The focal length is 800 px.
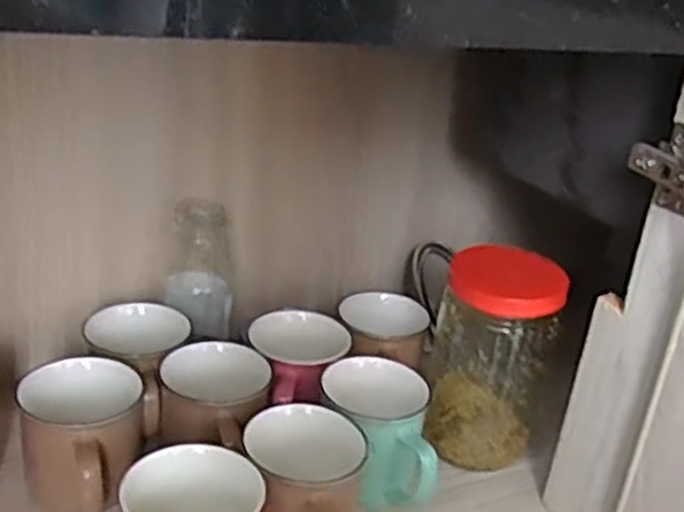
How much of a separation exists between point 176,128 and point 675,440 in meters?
0.44

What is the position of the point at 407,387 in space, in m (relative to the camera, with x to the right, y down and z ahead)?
(0.052, 0.105, 0.637)

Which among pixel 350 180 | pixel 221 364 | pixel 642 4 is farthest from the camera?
pixel 350 180

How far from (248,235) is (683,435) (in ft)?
1.38

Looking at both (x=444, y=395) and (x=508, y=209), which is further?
(x=508, y=209)

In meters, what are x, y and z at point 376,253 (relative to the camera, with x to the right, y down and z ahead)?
(0.037, -0.003, 0.860)

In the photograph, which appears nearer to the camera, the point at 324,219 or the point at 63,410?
the point at 63,410

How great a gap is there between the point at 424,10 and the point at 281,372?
1.324ft

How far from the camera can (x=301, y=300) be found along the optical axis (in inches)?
32.38

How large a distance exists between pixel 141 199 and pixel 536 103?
1.117 feet

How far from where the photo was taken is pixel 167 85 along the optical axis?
0.63 metres

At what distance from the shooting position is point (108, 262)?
0.72 meters

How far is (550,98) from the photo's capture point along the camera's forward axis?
611mm

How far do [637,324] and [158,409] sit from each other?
1.176 feet

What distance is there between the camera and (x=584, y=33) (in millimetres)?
337

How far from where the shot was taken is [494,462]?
67.1 centimetres

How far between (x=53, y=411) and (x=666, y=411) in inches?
16.19

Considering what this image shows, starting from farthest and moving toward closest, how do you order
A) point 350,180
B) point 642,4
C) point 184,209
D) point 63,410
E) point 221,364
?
point 350,180
point 184,209
point 221,364
point 63,410
point 642,4

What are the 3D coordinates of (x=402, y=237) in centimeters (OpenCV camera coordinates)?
(6.6, -2.1, 86.9)

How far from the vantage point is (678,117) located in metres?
0.50

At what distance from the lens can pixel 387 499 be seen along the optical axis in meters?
0.63

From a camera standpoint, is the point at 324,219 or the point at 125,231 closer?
the point at 125,231

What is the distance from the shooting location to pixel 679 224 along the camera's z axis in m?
0.51
